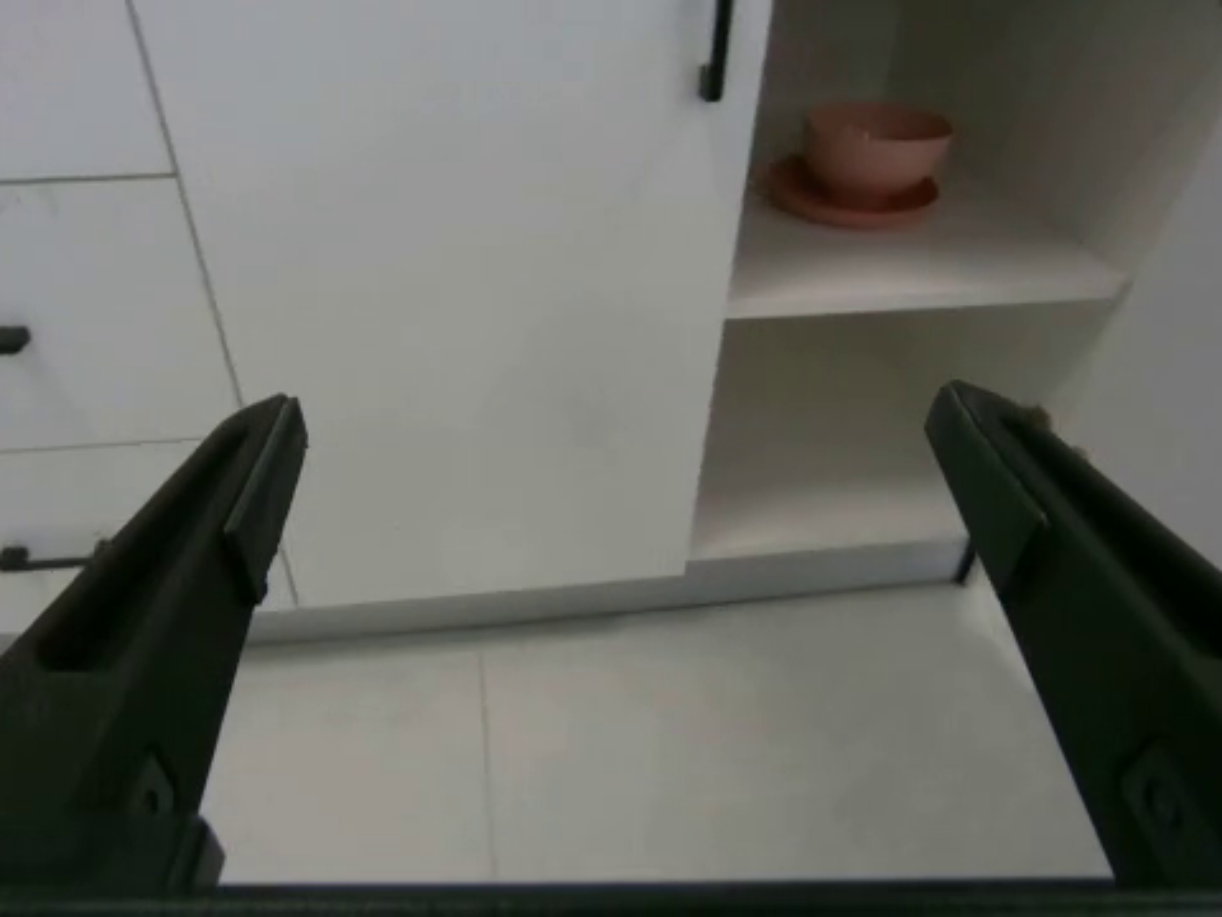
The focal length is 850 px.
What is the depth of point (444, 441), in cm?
71.9
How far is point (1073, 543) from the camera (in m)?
0.097
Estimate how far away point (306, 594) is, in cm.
81.1
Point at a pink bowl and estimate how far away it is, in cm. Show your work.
Pixel: (877, 141)
Edge pixels: (805, 151), (945, 151)
Apparent span = 945 - 805 = 140 px
Actual span ≈ 12.7 cm
Distance = focal length · actual span / apparent span = 850 · 12.7 / 140 = 77.1 cm
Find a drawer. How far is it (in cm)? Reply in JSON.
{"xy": [49, 258], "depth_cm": 58.8}
